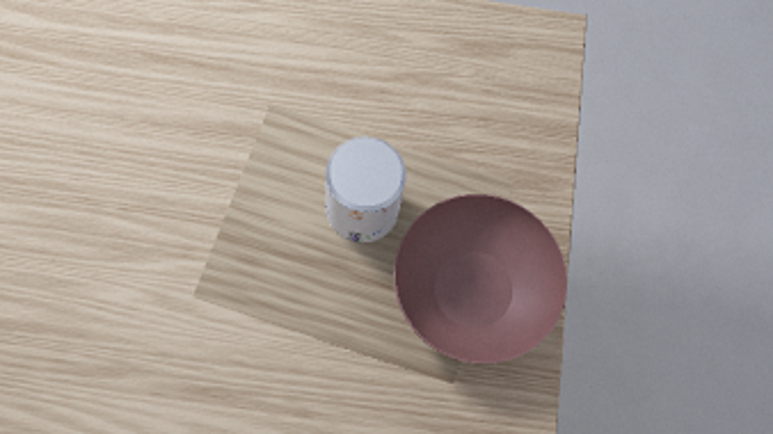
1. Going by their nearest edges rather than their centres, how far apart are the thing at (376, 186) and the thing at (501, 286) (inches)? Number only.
0.7
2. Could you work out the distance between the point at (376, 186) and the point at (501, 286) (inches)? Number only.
7.1
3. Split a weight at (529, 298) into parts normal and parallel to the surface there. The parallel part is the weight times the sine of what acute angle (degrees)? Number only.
36
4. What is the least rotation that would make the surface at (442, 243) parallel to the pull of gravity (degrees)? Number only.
54
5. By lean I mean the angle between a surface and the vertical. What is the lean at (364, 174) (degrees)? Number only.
90
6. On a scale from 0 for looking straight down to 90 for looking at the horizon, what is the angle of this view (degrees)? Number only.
18
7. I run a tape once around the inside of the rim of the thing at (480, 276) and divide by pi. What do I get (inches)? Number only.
6.4
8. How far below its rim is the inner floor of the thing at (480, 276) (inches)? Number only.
2.0
